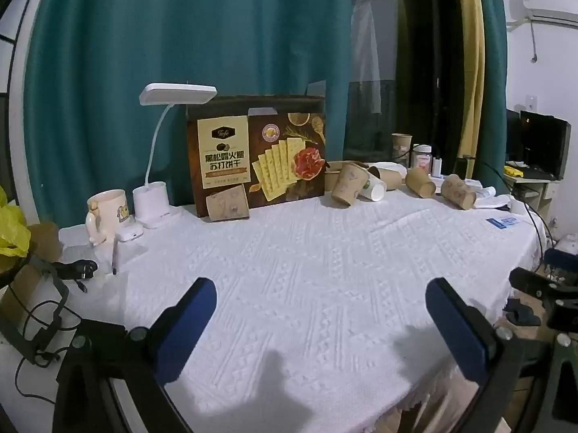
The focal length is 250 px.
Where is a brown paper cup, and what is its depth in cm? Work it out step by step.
Pixel: (353, 177)
Edge pixels: (339, 202), (358, 166)
Apparent span = sqrt((358 - 339)^2 + (202 - 166)^2) = 41 px
Physical span: about 9.5 cm
Distance = focal length * physical span / apparent span = 250 * 9.5 / 41 = 57.9 cm
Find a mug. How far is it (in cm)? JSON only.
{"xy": [107, 215], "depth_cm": 37.3}
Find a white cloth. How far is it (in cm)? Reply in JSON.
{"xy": [319, 338], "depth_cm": 24.3}
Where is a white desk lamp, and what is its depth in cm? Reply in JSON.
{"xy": [152, 207], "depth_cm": 46.9}
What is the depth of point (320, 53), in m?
0.607
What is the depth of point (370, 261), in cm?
38.7
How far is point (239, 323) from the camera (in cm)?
25.5
